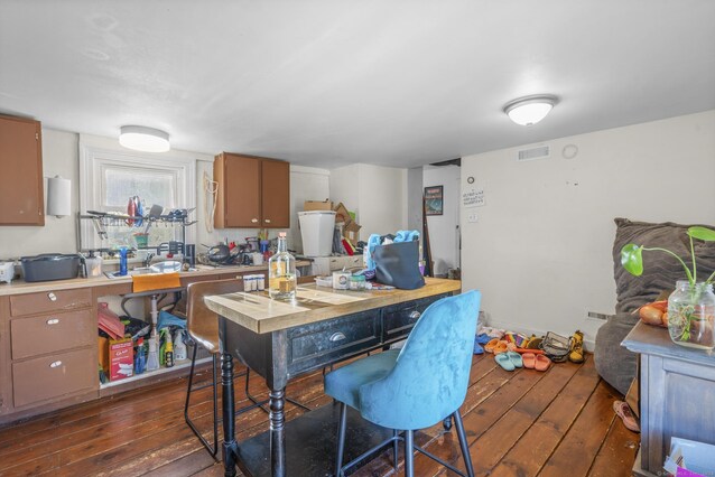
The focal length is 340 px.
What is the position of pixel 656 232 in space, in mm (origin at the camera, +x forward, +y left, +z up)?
(2753, -2399, 50)

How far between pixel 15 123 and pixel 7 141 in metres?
0.15

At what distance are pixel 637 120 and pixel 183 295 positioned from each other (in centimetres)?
442

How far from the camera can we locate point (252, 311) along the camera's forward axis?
50.0 inches

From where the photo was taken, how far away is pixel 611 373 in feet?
8.44

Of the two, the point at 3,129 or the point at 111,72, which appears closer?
the point at 111,72

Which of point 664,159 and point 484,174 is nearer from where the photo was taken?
point 664,159

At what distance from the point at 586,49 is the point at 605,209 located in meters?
2.03

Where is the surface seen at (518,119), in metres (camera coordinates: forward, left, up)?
(2.52, -1.18, 0.88)

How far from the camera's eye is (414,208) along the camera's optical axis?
5196 mm

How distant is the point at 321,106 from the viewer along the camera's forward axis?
2.51 meters

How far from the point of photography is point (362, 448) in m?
1.79

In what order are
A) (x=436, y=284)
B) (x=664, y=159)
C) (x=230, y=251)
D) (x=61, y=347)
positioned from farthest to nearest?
(x=230, y=251) > (x=664, y=159) > (x=61, y=347) > (x=436, y=284)

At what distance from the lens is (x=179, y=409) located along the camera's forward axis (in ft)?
8.09

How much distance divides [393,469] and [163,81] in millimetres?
2555

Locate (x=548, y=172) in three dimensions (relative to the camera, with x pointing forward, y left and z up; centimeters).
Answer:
(358, -200, 69)

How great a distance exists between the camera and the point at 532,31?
1.59 m

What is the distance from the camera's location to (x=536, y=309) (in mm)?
3743

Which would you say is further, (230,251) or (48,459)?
(230,251)

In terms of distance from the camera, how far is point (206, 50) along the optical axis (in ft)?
5.63

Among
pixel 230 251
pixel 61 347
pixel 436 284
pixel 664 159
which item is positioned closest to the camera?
pixel 436 284

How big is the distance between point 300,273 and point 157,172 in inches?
75.4

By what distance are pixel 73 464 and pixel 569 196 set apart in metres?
4.36
